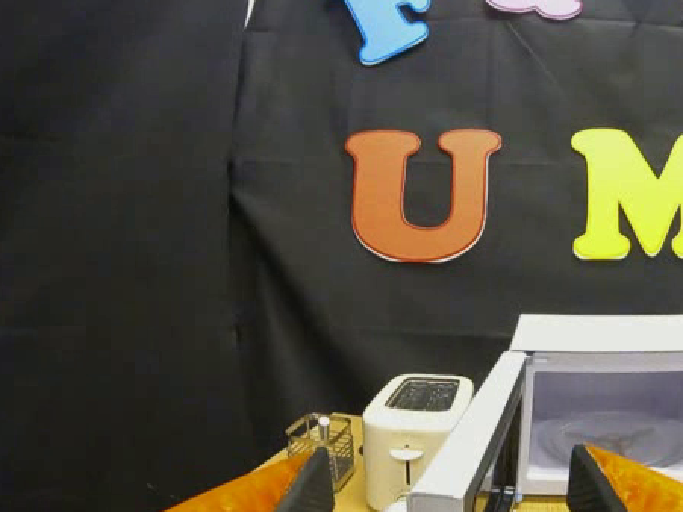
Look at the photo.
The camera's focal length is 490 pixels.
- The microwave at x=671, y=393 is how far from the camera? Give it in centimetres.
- The microwave at x=671, y=393 appears at a camera distance of 53.8 cm.
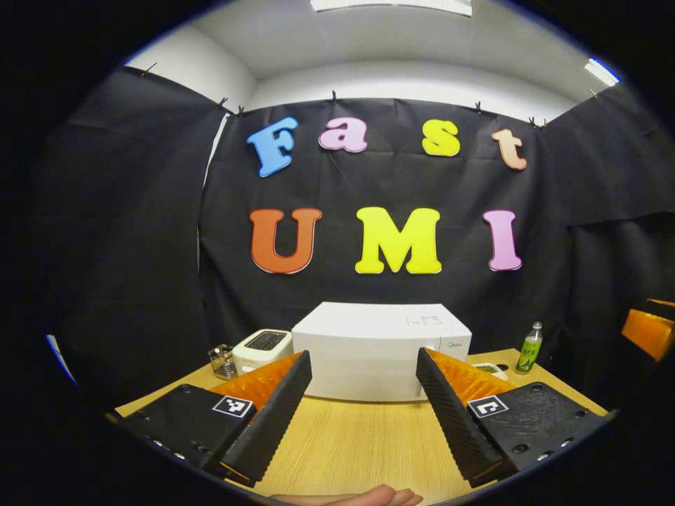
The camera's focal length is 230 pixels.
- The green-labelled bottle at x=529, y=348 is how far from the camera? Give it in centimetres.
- The green-labelled bottle at x=529, y=348 appears at a camera distance of 41.0 cm.
